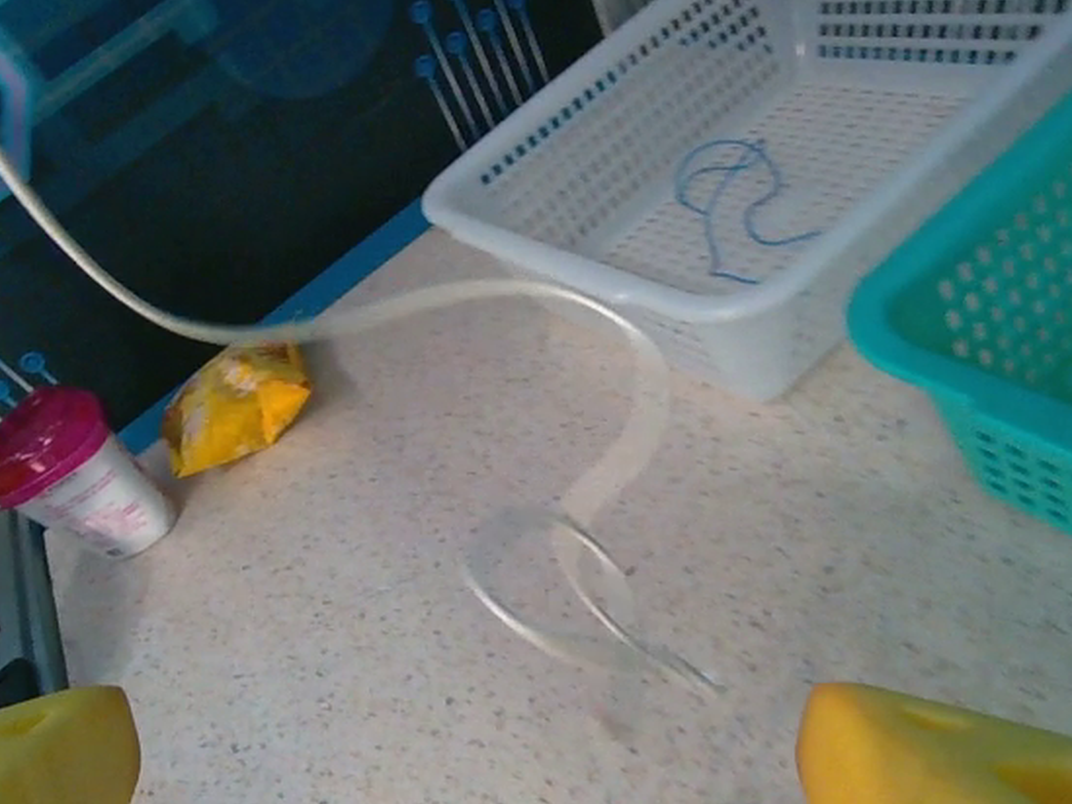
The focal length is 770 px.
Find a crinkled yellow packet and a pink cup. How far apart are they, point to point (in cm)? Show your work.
Crinkled yellow packet: at (231, 412), depth ≈ 53.2 cm
Pink cup: at (53, 463), depth ≈ 46.6 cm
Gap in the image plane ≈ 9.7 cm
Depth gap = 53.2 - 46.6 = 6.6 cm
Straight-line distance = √(gap in the image plane² + depth gap²) = √(9.7² + 6.6²) = 11.7 cm
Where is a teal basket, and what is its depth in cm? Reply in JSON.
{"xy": [965, 315], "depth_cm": 28.5}
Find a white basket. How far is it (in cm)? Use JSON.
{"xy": [883, 80], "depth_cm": 51.0}
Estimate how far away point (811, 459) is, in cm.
35.8
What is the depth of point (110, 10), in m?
0.554
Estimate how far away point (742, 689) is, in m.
0.304
